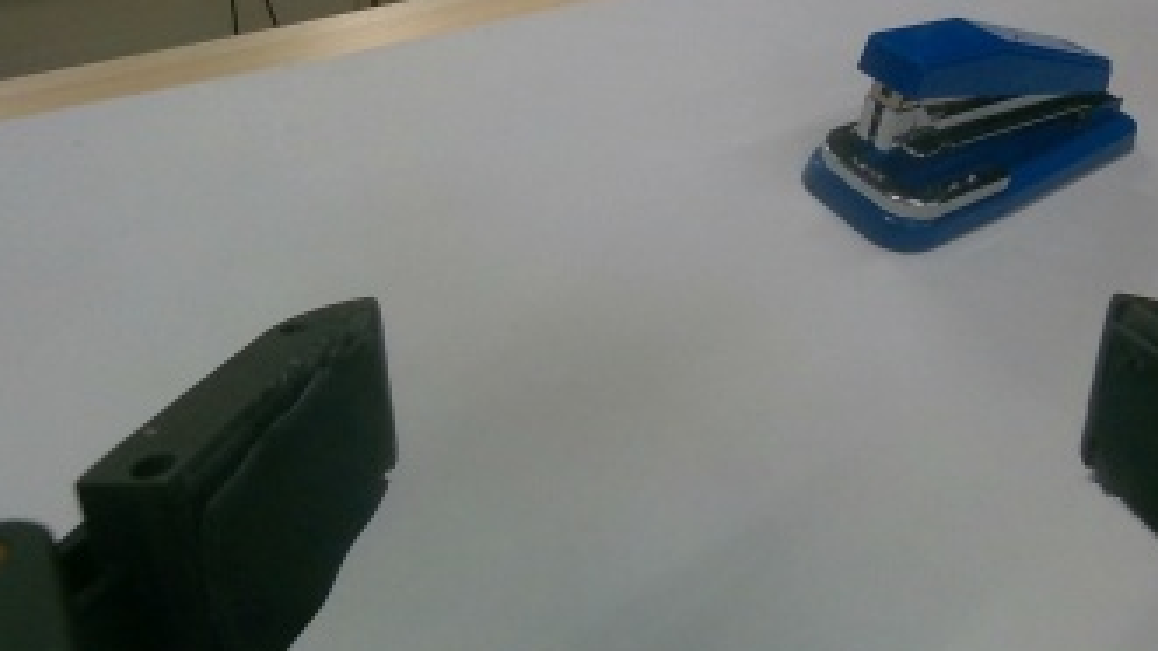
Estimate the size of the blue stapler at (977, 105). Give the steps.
True size ≈ 11.3 cm
Edges: (806, 184), (1096, 52)
Apparent size = √((1096 − 806)² + (184 − 52)²) = 319 px
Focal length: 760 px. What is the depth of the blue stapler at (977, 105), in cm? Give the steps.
Depth = focal length × true size ÷ apparent size = 760 × 11.3 ÷ 319 = 26.9 cm
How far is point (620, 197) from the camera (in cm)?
26.9
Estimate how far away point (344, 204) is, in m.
0.262
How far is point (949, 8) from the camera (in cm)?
39.6
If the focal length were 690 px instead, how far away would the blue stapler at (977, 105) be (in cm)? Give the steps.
Depth = focal length × true size ÷ apparent size = 690 × 11.3 ÷ 319 = 24.4 cm
